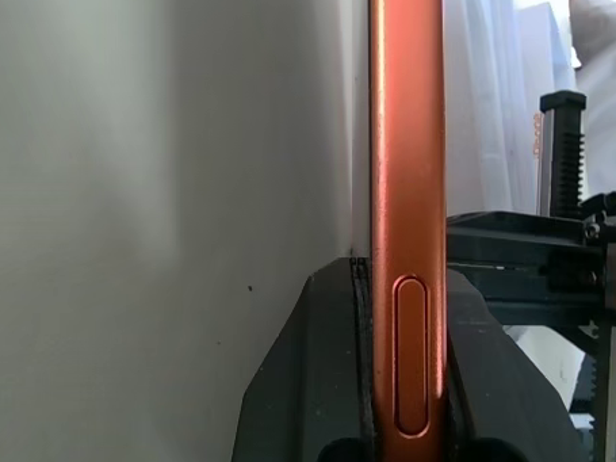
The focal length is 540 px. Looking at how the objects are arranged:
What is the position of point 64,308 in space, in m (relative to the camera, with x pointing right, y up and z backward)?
(-0.034, -0.011, -0.075)

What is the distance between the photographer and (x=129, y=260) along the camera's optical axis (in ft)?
0.273

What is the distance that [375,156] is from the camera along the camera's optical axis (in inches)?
2.53

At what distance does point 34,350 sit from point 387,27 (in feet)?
0.205

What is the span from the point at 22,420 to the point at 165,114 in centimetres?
5.1

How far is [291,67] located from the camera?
12.4 centimetres

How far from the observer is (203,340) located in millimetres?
92

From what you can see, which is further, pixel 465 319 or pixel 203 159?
pixel 203 159

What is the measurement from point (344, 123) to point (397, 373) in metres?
0.092

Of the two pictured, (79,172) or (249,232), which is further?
(249,232)

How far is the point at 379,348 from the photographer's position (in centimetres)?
6.1

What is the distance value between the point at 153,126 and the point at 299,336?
44 millimetres

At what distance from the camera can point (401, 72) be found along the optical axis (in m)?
0.065

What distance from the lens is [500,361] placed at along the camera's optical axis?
6.6cm

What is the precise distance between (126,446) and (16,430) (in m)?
0.016

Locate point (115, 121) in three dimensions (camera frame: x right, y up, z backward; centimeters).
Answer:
(-3.0, 1.7, -8.4)

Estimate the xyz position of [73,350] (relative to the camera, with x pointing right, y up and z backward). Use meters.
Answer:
(-0.033, -0.017, -0.076)

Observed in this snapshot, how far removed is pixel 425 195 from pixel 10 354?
5.7 cm

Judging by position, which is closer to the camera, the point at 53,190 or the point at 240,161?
the point at 53,190

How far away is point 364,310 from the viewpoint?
7.5 centimetres

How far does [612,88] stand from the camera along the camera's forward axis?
0.889 metres
